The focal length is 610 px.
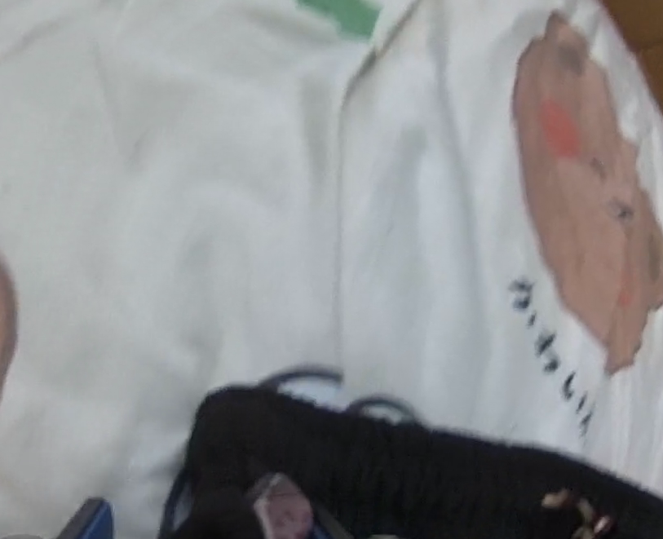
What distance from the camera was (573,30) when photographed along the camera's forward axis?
0.39 meters

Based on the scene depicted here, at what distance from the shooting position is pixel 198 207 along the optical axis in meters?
0.19

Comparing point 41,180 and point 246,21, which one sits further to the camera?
point 246,21

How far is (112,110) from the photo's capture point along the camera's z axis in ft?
0.58

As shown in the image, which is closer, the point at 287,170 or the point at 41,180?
the point at 41,180

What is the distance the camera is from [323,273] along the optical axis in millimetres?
215

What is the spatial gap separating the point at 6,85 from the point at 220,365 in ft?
0.36

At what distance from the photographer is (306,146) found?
8.54 inches

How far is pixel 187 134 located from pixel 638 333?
1.100ft

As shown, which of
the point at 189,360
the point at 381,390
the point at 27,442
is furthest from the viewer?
the point at 381,390

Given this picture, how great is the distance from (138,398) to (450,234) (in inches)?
6.13

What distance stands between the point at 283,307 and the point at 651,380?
32.3cm

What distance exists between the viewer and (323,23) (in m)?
0.23

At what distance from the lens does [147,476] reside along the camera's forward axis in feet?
0.54

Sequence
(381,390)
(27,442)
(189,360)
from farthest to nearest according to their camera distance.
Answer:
(381,390), (189,360), (27,442)

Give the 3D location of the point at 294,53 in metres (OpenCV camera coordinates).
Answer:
(-0.011, -0.083, 0.221)

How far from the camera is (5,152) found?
153mm

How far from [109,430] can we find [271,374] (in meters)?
0.06

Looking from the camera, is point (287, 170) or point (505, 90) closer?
point (287, 170)

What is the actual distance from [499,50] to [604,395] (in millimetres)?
208

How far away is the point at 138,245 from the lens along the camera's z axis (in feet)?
0.57

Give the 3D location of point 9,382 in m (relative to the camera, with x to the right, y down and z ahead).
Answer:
(-0.086, 0.029, 0.143)

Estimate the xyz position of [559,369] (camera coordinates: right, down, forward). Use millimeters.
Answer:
(124, 49, 304)
